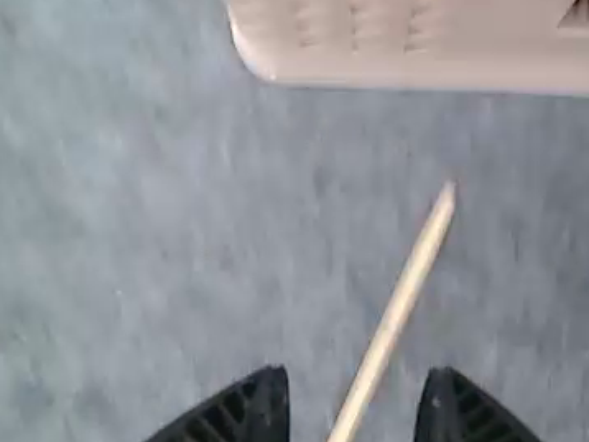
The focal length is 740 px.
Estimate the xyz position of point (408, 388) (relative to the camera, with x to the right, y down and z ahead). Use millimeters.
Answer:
(39, 57, 247)

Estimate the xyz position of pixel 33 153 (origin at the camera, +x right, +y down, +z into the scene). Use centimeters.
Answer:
(-9.0, -2.3, 26.9)

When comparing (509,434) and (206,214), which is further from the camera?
(206,214)

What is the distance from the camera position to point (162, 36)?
270 millimetres

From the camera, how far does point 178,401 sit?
25.4 cm

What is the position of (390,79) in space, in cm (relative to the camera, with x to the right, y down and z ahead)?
(3.3, -4.8, 25.4)

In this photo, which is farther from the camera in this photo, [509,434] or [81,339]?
[81,339]

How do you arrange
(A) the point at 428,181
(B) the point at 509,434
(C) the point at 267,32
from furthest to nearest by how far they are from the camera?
(A) the point at 428,181 > (C) the point at 267,32 > (B) the point at 509,434

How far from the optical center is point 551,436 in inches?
9.44

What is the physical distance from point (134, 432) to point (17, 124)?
4.52 inches

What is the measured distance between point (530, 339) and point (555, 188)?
5.2 cm

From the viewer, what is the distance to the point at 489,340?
0.246m

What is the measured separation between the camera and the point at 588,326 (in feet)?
0.796

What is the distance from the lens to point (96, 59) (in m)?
0.271

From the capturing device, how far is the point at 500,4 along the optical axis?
181mm

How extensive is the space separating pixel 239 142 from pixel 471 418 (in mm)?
167

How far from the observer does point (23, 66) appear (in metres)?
0.273

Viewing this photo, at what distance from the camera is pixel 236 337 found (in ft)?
0.835

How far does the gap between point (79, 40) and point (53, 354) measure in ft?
0.360

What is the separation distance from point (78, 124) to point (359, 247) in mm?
107

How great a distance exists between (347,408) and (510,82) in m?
0.123

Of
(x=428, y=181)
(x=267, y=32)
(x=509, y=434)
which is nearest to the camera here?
(x=509, y=434)
